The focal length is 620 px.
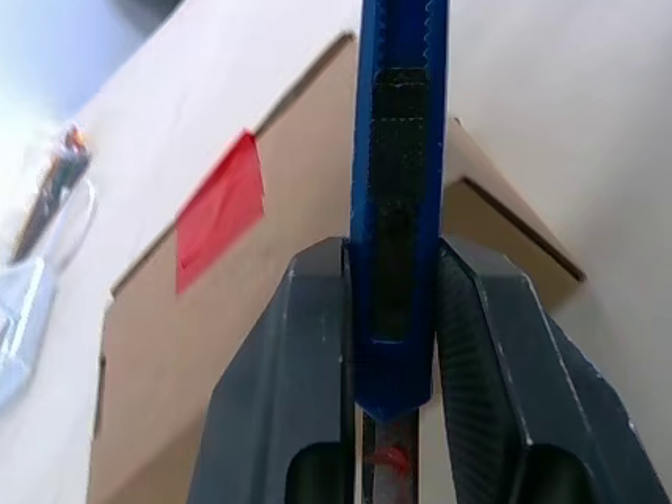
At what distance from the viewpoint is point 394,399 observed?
0.090m

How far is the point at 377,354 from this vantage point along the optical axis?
89 millimetres

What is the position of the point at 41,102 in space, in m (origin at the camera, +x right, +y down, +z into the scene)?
(-0.402, -0.205, 0.840)

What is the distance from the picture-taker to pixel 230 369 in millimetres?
70

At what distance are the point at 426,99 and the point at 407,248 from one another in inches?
0.86

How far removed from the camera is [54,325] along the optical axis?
560 mm

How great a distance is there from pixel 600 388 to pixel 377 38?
57mm

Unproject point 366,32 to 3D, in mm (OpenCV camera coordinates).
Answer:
(5, -33, 92)

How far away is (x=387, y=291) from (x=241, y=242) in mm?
114

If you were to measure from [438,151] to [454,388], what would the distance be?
33mm

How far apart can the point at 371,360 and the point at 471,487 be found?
0.024 metres

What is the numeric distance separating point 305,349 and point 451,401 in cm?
2.4

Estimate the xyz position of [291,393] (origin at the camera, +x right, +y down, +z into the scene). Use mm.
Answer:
(-4, 14, 62)

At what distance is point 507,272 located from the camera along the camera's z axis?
78 millimetres

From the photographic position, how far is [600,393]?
0.063 metres

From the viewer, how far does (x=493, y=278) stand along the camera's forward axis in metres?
0.075

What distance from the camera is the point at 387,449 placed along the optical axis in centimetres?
9.2

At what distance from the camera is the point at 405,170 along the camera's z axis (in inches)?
3.46
